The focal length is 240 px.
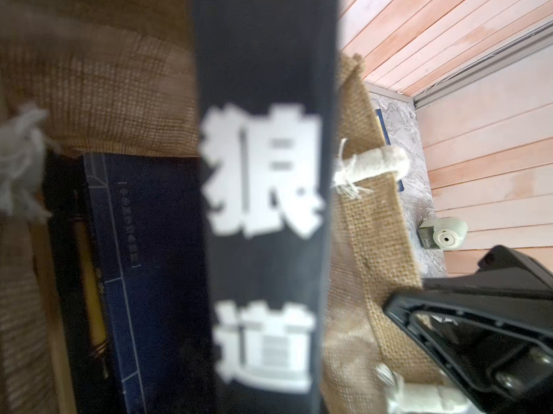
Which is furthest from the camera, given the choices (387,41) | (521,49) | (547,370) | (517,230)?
(517,230)

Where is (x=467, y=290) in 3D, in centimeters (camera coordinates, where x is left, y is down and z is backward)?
(-9.9, 4.1, -12.7)

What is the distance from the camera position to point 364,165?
0.391 ft

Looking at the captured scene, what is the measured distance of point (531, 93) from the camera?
580mm

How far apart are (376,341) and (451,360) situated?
0.115 ft

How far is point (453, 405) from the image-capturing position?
0.128 m

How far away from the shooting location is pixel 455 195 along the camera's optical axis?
71.8cm

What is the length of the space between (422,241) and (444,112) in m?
0.367

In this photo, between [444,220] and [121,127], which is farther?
[444,220]

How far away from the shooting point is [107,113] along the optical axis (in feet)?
0.364

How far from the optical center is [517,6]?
478mm

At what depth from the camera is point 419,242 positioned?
1.990ft

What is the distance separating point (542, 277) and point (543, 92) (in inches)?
27.12

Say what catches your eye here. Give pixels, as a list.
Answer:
- navy book [146,253]

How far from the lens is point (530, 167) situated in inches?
23.60

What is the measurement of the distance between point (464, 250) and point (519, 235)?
0.412ft

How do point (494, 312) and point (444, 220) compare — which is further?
point (444, 220)

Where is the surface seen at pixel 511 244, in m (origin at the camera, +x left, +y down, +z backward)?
(-0.612, 0.092, -0.645)
